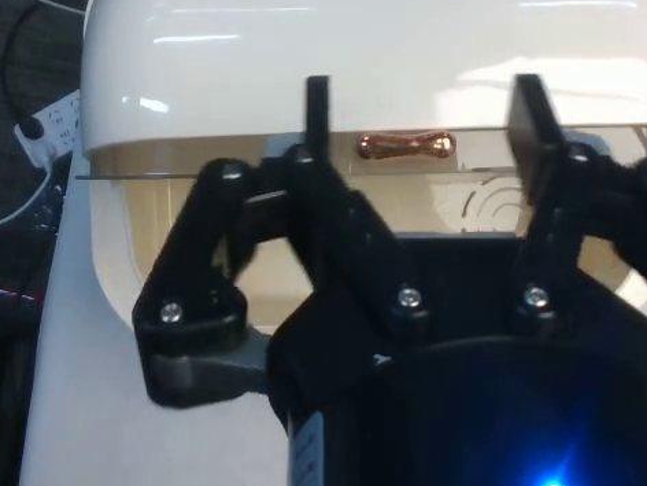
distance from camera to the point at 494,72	0.39 m
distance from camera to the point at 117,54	0.39 m
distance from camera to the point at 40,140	1.44 m
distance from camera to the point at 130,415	0.66 m
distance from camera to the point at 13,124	1.47 m
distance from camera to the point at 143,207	0.53 m
